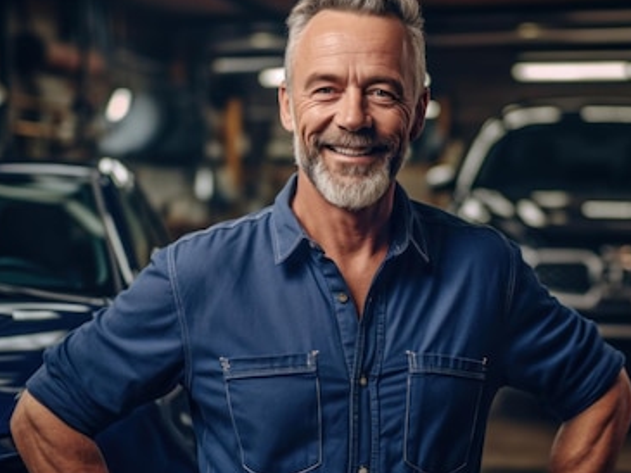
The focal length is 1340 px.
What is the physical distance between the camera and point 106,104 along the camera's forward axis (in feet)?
40.6

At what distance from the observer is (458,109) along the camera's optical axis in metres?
25.8

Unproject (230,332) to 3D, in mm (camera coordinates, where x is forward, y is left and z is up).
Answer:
(2191, 139, -157)

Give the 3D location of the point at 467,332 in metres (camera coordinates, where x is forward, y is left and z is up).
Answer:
(2.22, -0.25, -0.16)

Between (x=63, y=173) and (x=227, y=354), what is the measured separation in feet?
7.82

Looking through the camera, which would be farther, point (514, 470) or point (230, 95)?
point (230, 95)

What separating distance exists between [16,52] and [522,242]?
273 inches

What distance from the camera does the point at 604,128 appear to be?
825cm

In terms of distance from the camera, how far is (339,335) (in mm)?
2183

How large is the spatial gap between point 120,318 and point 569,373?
0.79 metres

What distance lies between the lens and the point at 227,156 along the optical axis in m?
20.8

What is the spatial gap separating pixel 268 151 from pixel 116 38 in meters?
8.55

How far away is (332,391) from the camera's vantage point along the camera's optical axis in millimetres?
2161

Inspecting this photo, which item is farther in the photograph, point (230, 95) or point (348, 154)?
point (230, 95)

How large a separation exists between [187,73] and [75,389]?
1681cm

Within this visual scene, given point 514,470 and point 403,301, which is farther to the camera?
point 514,470

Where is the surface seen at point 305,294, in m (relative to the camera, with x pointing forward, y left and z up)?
(2.21, 0.02, -0.10)

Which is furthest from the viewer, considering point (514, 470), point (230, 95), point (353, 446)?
point (230, 95)

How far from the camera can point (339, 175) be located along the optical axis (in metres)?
2.25

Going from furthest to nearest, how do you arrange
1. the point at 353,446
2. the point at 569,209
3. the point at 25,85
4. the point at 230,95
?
1. the point at 230,95
2. the point at 25,85
3. the point at 569,209
4. the point at 353,446

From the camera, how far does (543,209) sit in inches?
292

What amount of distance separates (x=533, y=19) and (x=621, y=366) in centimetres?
1431

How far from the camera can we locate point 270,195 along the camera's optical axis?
22.2m
